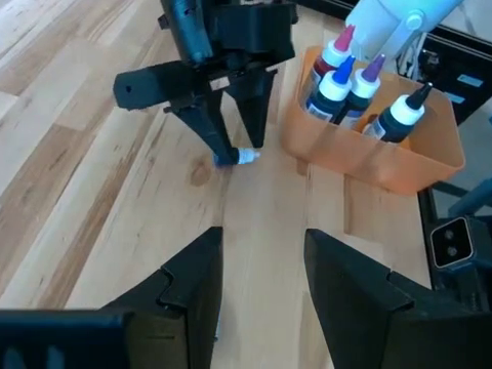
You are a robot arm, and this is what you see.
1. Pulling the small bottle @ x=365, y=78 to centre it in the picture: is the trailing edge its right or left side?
Right.
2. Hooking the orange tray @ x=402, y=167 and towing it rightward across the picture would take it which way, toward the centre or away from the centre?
Away from the centre.
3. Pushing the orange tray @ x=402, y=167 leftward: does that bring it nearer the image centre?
Yes.
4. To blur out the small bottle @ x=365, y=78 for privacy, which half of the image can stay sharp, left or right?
Left.
